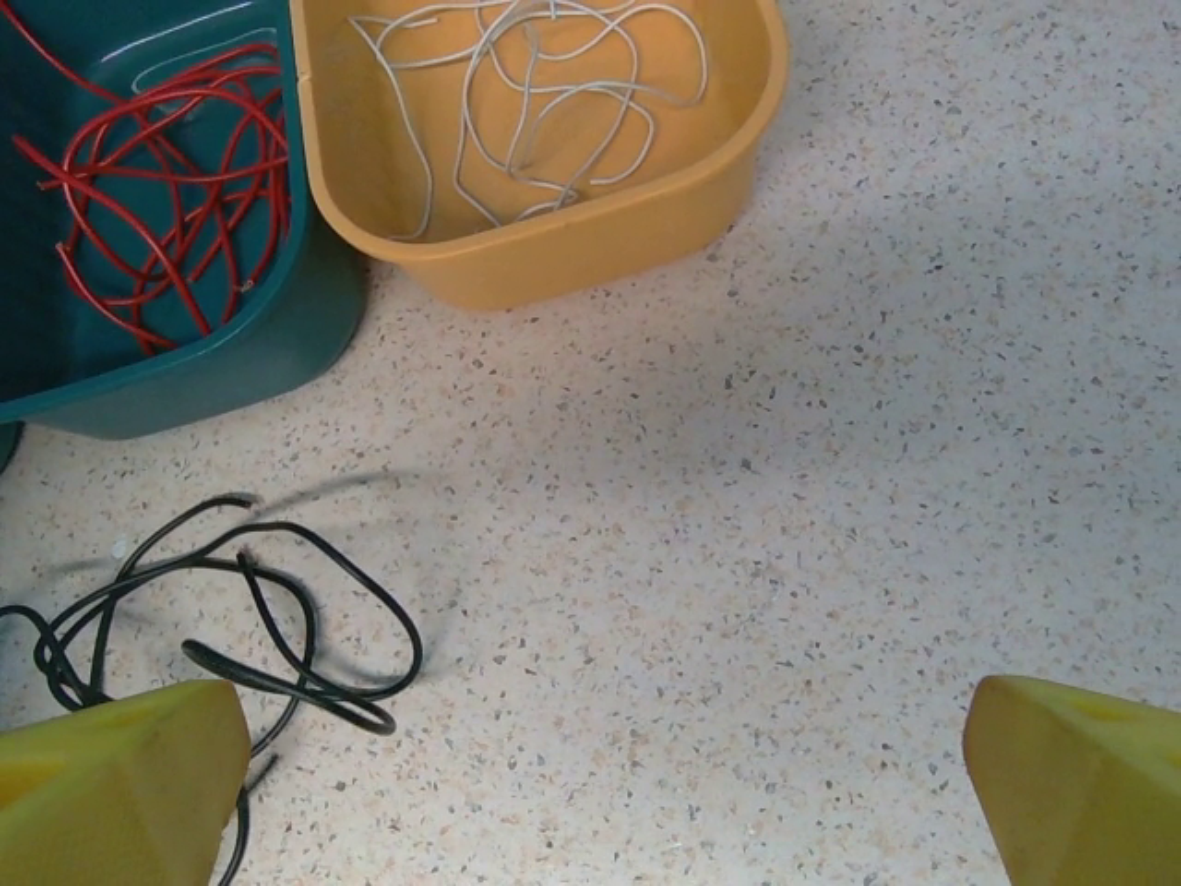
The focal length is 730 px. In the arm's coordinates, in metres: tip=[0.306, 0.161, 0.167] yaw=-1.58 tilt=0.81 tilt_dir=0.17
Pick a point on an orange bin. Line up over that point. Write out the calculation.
Orange bin: at (554, 240)
Where the gripper would land: (689, 706)
Offset right in the picture ≈ -0.031 m
Offset up in the picture ≈ 0.142 m
Picture right, in the arm's axes = (cos(yaw), sin(yaw)) = (cos(-1.58), sin(-1.58)) = (-0.009, -1.000)
Picture up, in the arm's axes = (-sin(yaw), cos(yaw)) = (1.000, -0.009)
Move = offset right × picture right + offset up × picture up = -0.031 × (-0.009, -1.000) + 0.142 × (1.000, -0.009) = (0.142, 0.030) m
Target = tip + move = (0.306, 0.161) + (0.142, 0.030) = (0.448, 0.191) m
Distance to move = √(0.142² + 0.030²) = 0.145 m
Lined up before the move (within 0.02 m)? 0.145 ≥ 0.02, so no
